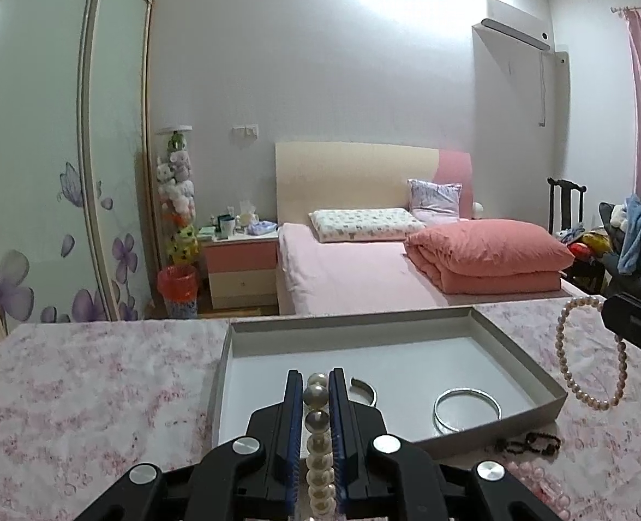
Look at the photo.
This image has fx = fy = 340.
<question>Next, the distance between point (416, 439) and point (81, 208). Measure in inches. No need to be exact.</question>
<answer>Around 61 in, point to point.</answer>
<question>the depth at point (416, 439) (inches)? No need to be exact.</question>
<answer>10 in, roughly.</answer>
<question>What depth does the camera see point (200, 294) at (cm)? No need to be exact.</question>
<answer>Roughly 213 cm.</answer>
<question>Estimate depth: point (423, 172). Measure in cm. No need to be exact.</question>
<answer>That's 230 cm.</answer>
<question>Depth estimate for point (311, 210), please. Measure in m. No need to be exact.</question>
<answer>Around 2.25 m.</answer>
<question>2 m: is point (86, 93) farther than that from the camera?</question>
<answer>No.</answer>
